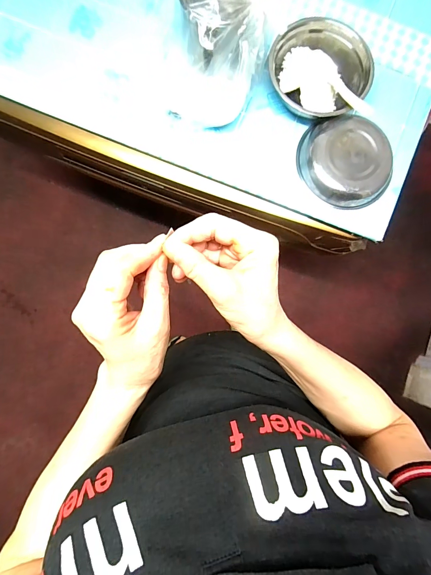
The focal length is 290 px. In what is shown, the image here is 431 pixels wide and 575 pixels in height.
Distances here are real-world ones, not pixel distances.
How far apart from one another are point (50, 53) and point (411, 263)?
56.49 inches

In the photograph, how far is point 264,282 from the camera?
22.9 cm

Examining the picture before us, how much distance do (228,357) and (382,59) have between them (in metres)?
0.659

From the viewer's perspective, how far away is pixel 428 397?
120.5 centimetres

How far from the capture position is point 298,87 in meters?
0.543

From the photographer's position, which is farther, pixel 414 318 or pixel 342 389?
pixel 414 318

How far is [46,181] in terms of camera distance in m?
1.297

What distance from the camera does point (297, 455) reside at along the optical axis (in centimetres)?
18.6

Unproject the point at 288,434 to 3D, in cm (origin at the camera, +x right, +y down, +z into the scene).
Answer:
(4.9, 9.7, 19.5)

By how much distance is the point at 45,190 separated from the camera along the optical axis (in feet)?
4.276

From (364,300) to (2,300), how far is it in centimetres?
158.0

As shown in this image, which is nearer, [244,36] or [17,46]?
[244,36]

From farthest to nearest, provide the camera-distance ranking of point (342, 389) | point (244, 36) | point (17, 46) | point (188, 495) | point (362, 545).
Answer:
1. point (17, 46)
2. point (244, 36)
3. point (342, 389)
4. point (188, 495)
5. point (362, 545)

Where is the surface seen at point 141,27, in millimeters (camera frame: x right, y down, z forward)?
(-142, -500, 565)

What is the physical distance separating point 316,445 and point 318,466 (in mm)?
12

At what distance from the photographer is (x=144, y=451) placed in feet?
0.666

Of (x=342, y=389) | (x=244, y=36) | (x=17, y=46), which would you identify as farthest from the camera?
(x=17, y=46)

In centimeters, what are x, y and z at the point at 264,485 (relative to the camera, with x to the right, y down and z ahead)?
(2.9, 11.8, 17.6)

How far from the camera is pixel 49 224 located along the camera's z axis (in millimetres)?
1316

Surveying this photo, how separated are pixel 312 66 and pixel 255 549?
27.23 inches

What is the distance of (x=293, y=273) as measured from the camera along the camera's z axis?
1.321 m

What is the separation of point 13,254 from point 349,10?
54.33 inches

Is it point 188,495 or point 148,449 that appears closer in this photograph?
point 188,495
